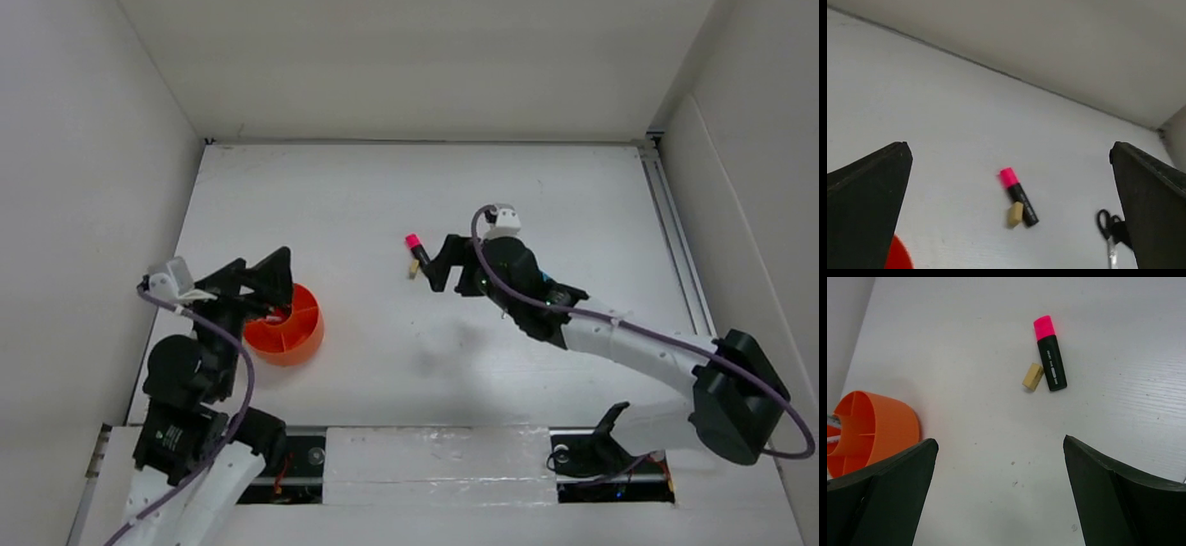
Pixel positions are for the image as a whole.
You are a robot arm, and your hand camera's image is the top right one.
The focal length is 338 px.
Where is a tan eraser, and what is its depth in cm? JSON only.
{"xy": [1016, 214], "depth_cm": 52.4}
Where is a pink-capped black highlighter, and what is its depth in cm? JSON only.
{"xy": [1019, 198], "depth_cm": 55.8}
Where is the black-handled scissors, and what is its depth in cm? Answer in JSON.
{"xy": [1109, 245], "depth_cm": 61.5}
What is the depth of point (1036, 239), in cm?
53.8
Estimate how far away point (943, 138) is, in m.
0.57
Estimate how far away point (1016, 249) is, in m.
0.51
